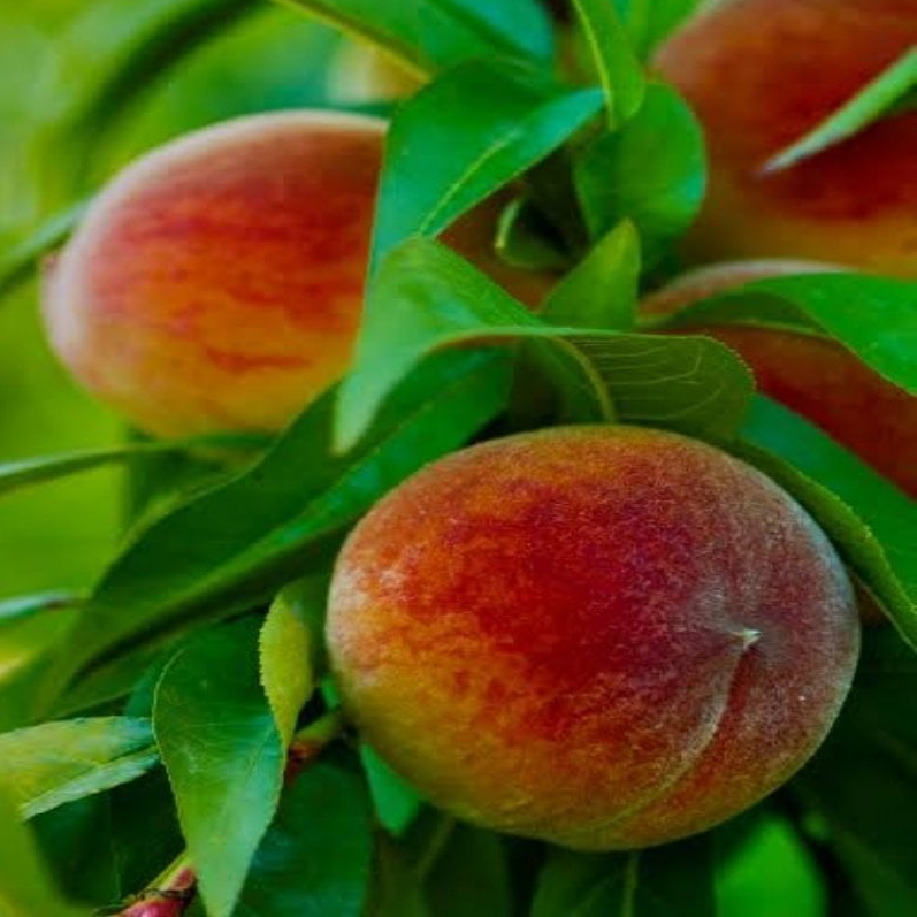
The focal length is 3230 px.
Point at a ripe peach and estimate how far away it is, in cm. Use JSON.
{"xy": [594, 633], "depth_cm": 39.4}
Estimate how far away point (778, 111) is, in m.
0.506
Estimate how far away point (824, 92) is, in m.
0.506
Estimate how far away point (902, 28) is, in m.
0.505
